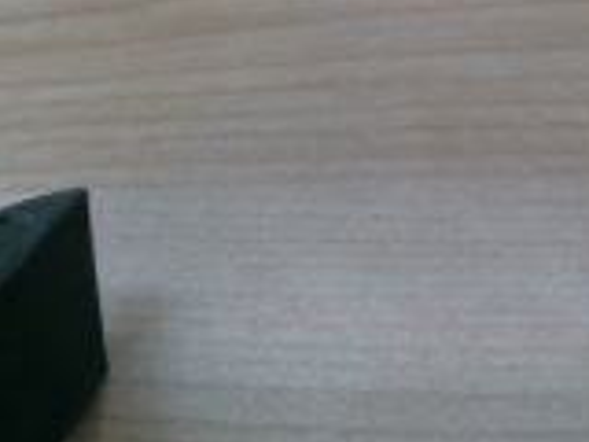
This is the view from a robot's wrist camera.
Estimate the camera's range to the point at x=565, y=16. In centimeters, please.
roughly 12.1 centimeters
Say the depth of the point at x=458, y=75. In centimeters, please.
roughly 11.8 centimeters
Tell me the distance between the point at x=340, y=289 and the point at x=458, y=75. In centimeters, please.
roughly 3.8 centimeters
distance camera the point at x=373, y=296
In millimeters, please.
roughly 104 millimeters
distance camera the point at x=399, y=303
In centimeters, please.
roughly 10.3 centimeters
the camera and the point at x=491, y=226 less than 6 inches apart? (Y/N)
Y
